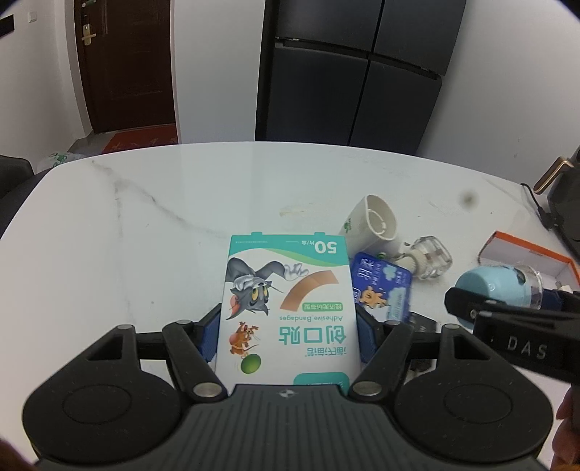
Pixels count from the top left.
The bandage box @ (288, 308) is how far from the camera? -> Around 12.7 centimetres.
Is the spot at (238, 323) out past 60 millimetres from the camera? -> Yes.
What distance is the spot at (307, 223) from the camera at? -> Roughly 29.6 centimetres from the viewpoint.
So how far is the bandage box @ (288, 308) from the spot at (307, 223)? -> roughly 17.9 centimetres
